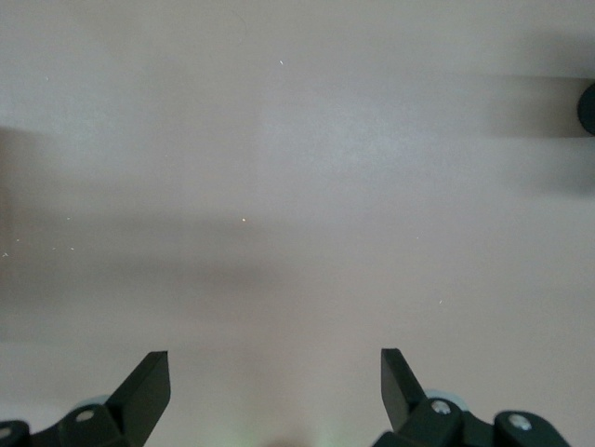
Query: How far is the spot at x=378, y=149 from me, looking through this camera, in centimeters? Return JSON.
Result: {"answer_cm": 61.8}
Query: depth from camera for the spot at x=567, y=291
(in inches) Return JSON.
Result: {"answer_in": 25.8}
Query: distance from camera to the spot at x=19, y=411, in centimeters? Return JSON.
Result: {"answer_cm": 69.2}
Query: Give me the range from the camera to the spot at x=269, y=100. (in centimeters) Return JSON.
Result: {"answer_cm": 60.6}
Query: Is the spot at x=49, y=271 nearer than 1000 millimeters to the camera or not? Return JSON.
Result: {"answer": true}
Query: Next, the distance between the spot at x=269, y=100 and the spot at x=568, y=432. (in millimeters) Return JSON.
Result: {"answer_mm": 848}
